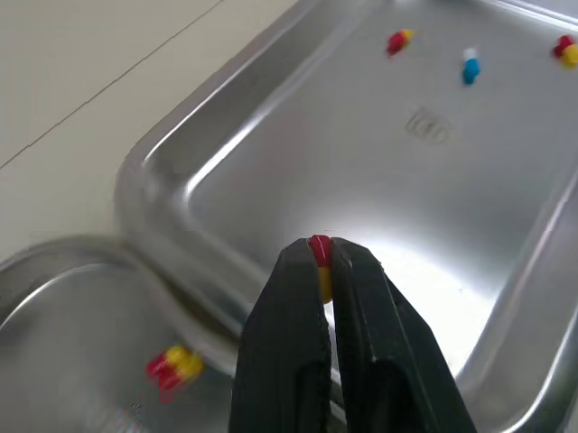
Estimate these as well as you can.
Find any dish and give the pixel.

column 63, row 297

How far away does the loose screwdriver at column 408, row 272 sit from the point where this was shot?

I can't see the loose screwdriver here.

Find a lone red-yellow capsule and give the pixel.

column 172, row 365

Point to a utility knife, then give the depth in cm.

I can't tell, because I don't see any utility knife.

Looking at this photo, is the spot at pixel column 351, row 214 or the spot at pixel column 129, row 260 farther from where the picture was taken?

the spot at pixel column 351, row 214

